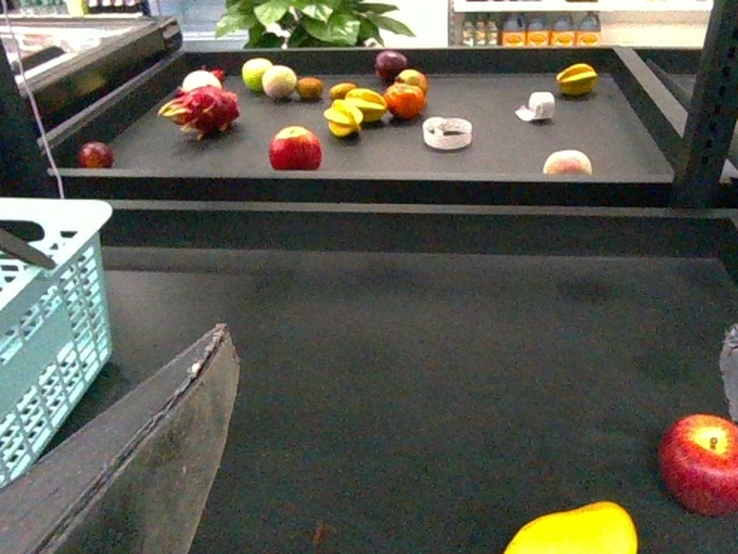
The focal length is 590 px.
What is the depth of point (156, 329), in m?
0.728
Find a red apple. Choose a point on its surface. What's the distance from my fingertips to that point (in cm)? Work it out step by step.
Where the fingertips would meet: at (463, 339), depth ≈ 10.0 cm
Red apple: at (295, 146), depth ≈ 101.6 cm
Forward = object depth − fingertip depth = 101.6 − 10.0 = 91.6 cm
Right of the fingertips ≈ -21.7 cm
Down from the fingertips ≈ -12.5 cm
Total distance = √(forward² + right² + down²) = √(91.6² + (-21.7)² + (-12.5)²) = 95.0 cm
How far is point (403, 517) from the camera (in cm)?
51.7
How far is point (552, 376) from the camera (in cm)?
65.6
